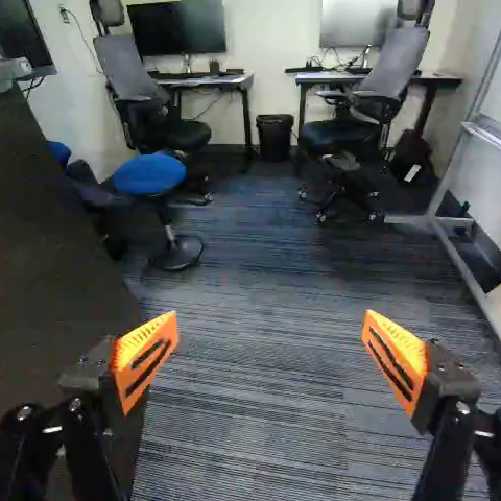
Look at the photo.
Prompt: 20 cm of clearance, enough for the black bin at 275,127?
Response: No

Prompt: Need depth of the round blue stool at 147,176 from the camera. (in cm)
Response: 109.8 cm

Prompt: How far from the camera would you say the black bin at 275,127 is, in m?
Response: 2.393 m

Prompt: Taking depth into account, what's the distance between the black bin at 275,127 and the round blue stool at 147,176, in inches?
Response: 66.9 in

